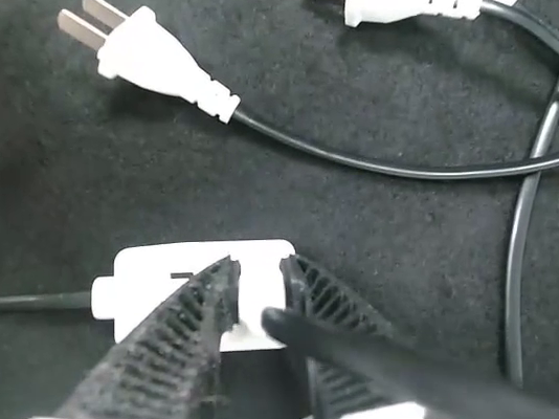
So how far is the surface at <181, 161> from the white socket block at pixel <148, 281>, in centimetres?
3.8 centimetres

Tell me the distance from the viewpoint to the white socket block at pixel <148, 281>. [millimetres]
137 millimetres

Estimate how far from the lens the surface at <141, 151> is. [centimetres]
14.8 centimetres

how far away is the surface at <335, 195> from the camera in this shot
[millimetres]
150 millimetres

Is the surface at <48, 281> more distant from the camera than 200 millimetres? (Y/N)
N

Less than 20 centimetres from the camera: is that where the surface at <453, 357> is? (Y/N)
Y

